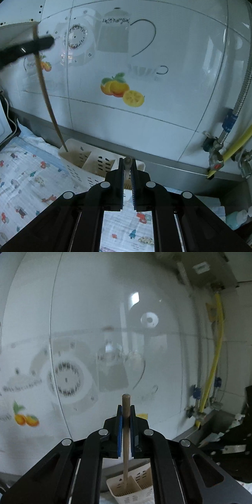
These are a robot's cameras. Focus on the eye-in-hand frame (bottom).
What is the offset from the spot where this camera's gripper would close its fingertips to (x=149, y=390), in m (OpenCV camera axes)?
(0.058, -0.003, 0.158)

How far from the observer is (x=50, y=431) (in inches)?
7.92

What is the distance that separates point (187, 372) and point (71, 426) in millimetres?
354

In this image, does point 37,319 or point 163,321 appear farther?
point 163,321

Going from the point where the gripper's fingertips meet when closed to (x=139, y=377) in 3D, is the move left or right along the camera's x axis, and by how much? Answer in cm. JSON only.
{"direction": "right", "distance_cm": 2.9}

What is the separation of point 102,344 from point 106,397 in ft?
0.35

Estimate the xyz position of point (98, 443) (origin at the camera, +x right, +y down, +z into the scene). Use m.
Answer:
(-0.017, 0.042, 0.066)

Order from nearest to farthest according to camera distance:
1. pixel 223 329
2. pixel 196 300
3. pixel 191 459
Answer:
1. pixel 191 459
2. pixel 223 329
3. pixel 196 300

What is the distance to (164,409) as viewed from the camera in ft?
1.05

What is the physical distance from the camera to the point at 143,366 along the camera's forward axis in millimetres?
270

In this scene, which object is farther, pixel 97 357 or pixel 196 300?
pixel 196 300

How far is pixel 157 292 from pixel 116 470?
513 millimetres

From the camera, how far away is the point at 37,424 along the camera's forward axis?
187mm

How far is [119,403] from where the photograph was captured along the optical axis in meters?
0.26

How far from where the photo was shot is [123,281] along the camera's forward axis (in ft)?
0.71

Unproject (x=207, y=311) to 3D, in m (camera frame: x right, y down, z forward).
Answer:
(0.351, -0.287, 0.365)

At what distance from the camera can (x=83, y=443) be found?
0.07 m

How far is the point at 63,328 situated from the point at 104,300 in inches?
4.02

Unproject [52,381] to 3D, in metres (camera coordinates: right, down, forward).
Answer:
(-0.139, 0.008, 0.195)

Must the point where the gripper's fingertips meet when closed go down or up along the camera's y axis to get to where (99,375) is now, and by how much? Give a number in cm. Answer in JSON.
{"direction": "up", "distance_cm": 4.0}

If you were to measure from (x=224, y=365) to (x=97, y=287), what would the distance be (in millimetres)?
589

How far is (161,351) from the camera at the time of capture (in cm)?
28.7

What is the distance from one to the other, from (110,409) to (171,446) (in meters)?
0.20

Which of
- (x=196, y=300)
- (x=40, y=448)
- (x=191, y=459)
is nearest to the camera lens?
(x=191, y=459)

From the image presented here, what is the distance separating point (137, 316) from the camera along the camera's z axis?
0.25 m

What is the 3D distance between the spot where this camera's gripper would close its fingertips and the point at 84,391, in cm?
12.5
